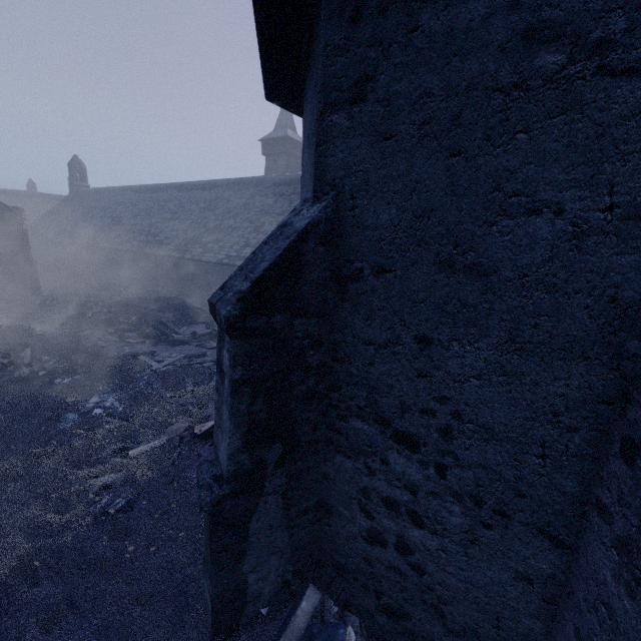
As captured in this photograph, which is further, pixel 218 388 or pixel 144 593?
pixel 144 593

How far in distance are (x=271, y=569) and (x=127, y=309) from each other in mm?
15738

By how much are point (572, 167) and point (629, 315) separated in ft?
3.29

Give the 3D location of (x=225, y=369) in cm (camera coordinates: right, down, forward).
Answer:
(-88, 45, 299)

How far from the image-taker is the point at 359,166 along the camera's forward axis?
2812 millimetres

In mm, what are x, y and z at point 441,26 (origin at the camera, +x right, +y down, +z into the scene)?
(862, -2099, 2289)

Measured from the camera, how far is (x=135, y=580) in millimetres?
4227

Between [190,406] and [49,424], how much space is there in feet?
9.82

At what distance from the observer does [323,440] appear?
11.8 ft

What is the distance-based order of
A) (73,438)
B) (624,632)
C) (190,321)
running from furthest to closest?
(190,321) → (73,438) → (624,632)

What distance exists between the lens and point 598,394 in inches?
85.6

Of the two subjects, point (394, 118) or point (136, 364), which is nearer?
point (394, 118)

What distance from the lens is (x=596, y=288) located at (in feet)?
6.83

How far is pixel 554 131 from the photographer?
6.74 feet

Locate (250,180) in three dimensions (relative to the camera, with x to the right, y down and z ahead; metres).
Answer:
(-5.58, -11.20, 25.70)

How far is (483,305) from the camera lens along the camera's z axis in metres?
2.47

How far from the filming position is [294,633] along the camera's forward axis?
3.53 meters

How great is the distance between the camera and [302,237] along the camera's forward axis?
2.86 meters

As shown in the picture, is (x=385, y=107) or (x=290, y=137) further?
(x=290, y=137)

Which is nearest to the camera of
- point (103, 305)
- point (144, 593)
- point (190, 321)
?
point (144, 593)

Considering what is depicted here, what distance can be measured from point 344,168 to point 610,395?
8.70 ft

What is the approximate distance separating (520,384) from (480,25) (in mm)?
2525

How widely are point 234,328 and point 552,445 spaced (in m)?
2.61
